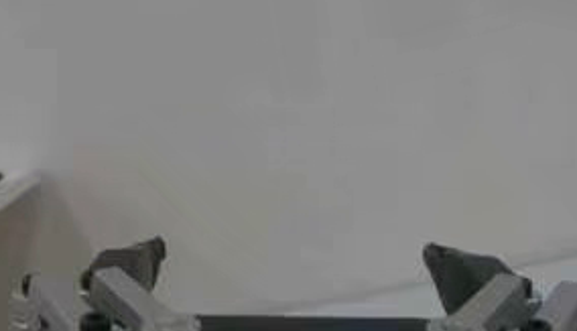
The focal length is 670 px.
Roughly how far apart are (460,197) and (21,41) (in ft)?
1.51

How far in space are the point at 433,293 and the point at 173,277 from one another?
0.26m

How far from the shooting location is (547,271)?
0.64 m

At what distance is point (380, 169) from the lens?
657 millimetres

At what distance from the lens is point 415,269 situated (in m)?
0.68

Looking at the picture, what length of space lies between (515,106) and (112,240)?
0.42m

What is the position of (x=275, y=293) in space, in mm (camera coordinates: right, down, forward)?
(-14, 129, 701)

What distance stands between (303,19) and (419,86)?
127mm

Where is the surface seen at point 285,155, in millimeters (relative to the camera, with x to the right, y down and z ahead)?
(-4, -11, 662)

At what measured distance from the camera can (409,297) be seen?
662 mm

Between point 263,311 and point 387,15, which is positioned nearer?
point 387,15

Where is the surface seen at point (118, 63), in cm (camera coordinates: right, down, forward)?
(-16.8, -10.1, 65.2)

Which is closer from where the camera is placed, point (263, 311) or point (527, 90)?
point (527, 90)

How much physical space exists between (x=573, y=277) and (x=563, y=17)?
236mm

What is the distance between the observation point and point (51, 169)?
2.257 ft

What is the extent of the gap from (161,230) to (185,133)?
10.7 centimetres

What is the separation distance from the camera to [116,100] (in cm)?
66.2

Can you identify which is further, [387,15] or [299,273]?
[299,273]

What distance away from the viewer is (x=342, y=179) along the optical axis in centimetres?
66.3

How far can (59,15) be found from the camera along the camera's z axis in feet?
2.11

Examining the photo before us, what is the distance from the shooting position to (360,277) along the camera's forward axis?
688 millimetres
